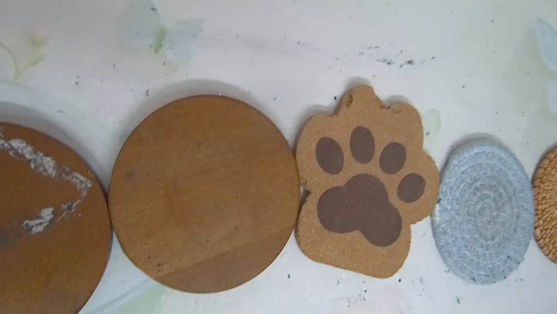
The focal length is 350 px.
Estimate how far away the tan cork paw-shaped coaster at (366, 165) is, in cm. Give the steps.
True size ≈ 11.1 cm
Opposite edges: (341, 267), (384, 106)
Apparent size = √((384 − 341)² + (267 − 106)²) = 167 px
Distance from the camera = focal length × true size ÷ apparent size = 350 × 11.1 ÷ 167 = 23.3 cm
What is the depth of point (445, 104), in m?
0.283
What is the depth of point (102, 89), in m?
0.201
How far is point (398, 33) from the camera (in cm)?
26.9
